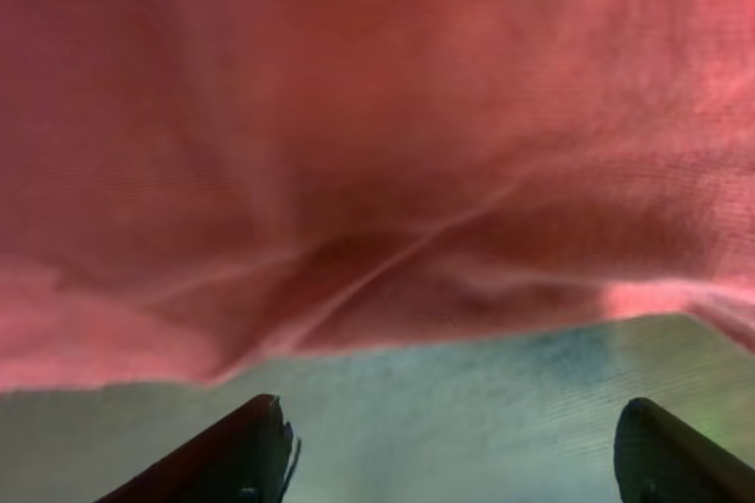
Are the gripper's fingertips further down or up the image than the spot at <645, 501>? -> up
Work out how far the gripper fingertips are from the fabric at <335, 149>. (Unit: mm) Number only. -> 54
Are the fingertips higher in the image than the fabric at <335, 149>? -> no
